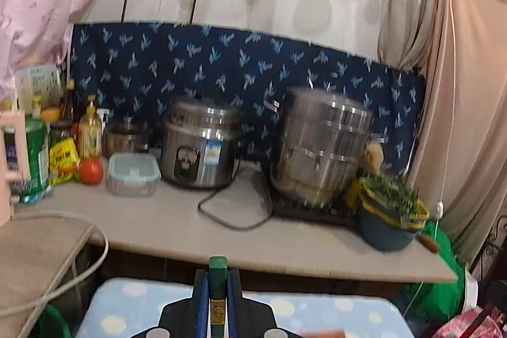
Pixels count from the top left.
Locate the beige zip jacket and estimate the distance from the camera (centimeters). No beige zip jacket in view, so I can't say.
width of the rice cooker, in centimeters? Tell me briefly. I'd put it at 23.3 centimeters.
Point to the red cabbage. I don't see the red cabbage anywhere in the frame.
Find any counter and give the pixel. (x=168, y=225)
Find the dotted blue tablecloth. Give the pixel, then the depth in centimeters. (x=129, y=322), 49.6 centimeters
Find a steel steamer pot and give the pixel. (x=324, y=149)
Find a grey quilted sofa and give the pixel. I can't find the grey quilted sofa in this picture.
